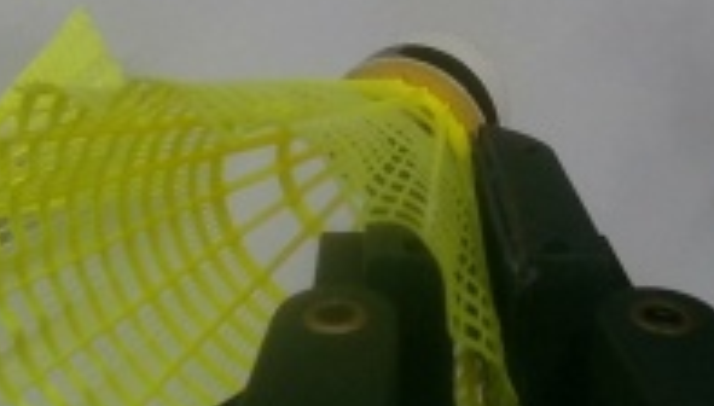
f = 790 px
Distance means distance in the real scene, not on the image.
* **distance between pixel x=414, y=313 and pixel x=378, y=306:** 8 mm
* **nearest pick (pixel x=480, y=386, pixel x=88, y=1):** pixel x=480, y=386
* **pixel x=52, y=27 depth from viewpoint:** 283 mm
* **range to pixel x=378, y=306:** 77 mm
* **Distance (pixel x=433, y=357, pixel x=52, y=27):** 246 mm
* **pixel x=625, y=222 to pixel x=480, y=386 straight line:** 265 mm
